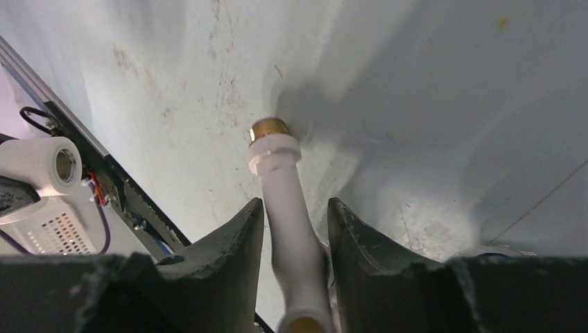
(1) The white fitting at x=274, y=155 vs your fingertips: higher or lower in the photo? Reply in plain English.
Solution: In the photo, the white fitting at x=274, y=155 appears higher than the fingertips.
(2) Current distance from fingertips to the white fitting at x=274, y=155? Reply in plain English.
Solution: The separation between the fingertips and the white fitting at x=274, y=155 measures 1.0 inches.
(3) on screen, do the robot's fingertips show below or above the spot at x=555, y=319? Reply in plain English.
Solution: In the frame, the robot's fingertips are above the spot at x=555, y=319.
